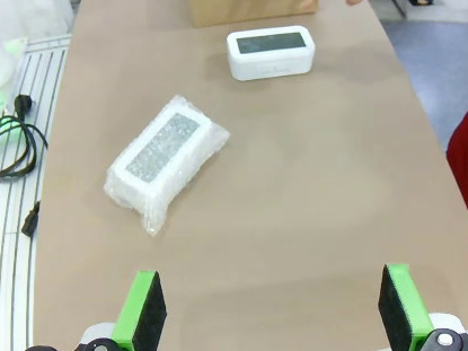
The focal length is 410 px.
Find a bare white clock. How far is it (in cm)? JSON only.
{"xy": [271, 52], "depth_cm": 62.6}
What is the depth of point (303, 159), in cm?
57.3
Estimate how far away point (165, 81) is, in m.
0.643
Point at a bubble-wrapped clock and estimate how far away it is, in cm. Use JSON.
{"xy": [165, 159], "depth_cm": 49.7}
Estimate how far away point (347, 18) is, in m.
0.760
